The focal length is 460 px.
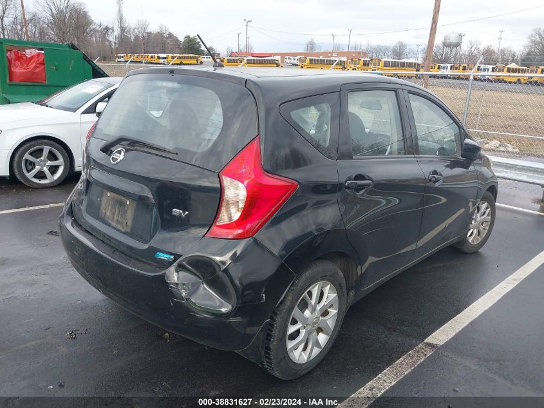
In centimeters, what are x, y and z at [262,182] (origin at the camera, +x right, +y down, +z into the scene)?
(-5, -11, 235)

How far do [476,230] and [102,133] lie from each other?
382 cm

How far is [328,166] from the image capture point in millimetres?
2693

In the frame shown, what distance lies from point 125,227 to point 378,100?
1.92 metres

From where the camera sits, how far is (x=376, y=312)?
3650 millimetres

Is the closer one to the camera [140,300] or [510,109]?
[140,300]

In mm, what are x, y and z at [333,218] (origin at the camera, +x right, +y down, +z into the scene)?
(358, 86, 2662)

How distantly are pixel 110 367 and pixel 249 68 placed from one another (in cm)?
211

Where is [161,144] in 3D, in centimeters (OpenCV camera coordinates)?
(-63, -34, 261)

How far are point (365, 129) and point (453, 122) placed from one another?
1.44 meters

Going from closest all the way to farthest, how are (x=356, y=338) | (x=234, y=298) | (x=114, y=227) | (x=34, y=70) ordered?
(x=234, y=298) < (x=114, y=227) < (x=356, y=338) < (x=34, y=70)

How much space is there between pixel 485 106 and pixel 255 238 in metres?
19.4

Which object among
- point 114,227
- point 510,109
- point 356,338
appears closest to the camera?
point 114,227

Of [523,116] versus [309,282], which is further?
[523,116]

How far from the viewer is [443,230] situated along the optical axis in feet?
13.0

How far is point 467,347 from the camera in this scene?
10.6ft

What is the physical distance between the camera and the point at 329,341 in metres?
2.94

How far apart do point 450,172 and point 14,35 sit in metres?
79.0

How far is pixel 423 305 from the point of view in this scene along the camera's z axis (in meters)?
3.81

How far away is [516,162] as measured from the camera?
7.20m

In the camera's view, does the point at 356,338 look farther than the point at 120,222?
Yes

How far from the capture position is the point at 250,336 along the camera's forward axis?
95.8 inches

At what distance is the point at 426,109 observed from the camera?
3754 millimetres
